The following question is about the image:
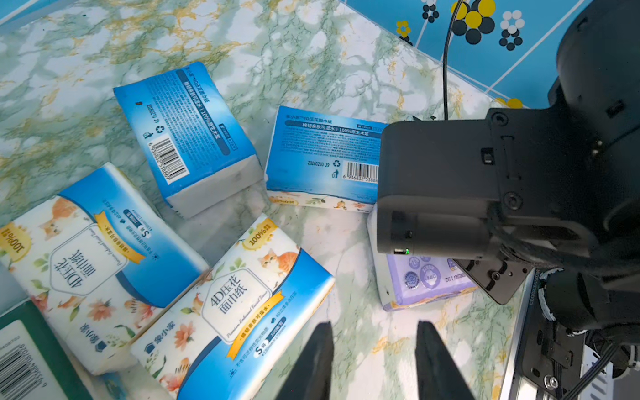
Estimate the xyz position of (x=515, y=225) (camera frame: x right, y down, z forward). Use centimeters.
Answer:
(7.9, 1.0, 11.5)

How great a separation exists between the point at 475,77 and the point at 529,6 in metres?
0.15

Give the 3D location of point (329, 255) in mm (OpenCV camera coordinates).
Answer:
(15, 59, 366)

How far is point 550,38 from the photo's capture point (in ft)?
1.40

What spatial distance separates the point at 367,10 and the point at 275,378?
23.38 inches

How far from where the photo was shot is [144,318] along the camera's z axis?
27.0 centimetres

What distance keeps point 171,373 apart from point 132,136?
25.9 centimetres

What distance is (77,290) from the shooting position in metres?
0.27

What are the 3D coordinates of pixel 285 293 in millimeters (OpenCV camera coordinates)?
(-26, 74, 283)

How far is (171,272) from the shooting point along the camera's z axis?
28.2 cm

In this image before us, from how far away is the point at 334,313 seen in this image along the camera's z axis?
0.34 metres

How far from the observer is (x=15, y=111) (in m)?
0.39

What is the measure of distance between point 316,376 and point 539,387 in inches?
15.07

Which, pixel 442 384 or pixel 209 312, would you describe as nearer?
pixel 442 384

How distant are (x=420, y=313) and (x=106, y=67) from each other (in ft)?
1.58

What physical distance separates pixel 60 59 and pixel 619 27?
0.55 m

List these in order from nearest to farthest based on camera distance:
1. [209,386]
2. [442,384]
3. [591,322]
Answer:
[442,384]
[209,386]
[591,322]

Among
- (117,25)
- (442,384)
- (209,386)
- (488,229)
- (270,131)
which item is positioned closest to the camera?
(442,384)

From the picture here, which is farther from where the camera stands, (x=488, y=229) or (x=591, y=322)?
(x=591, y=322)

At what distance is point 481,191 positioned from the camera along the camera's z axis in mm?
115

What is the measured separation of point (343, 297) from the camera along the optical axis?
35.0cm

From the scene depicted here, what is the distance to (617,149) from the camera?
8.6 cm

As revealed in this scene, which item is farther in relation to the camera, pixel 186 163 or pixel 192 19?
pixel 192 19
